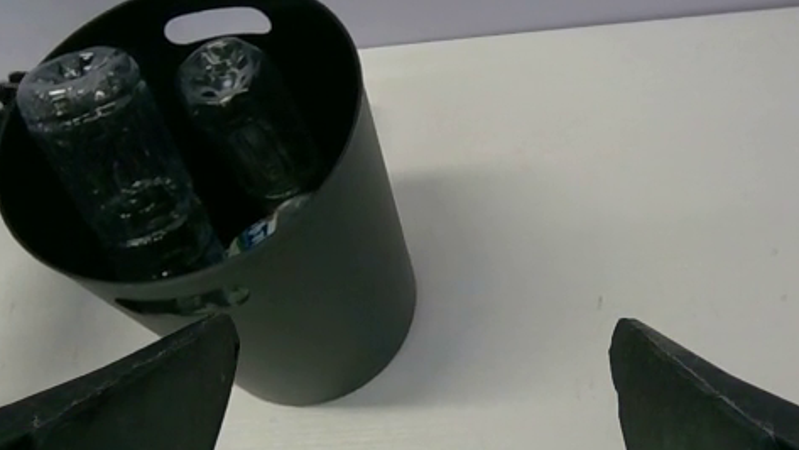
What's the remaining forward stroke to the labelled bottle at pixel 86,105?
0.190 m from the fingertips.
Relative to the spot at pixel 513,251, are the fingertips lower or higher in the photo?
The fingertips are lower in the photo.
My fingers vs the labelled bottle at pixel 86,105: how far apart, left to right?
Looks like 0.179 m left.
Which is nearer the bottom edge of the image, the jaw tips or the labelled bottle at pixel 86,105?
The jaw tips are nearer the bottom of the image than the labelled bottle at pixel 86,105.
